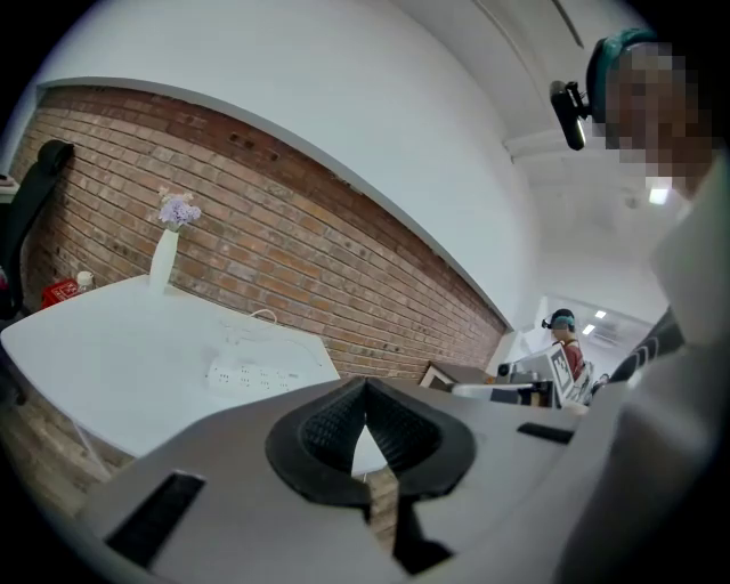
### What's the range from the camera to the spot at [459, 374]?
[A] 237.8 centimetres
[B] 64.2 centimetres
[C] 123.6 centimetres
C

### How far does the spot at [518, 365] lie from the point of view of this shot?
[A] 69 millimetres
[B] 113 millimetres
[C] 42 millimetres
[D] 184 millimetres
D

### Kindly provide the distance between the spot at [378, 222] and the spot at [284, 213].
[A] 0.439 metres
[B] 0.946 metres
A

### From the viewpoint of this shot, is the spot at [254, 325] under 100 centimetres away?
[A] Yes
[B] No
A

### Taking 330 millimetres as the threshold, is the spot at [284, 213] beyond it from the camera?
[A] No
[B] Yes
B

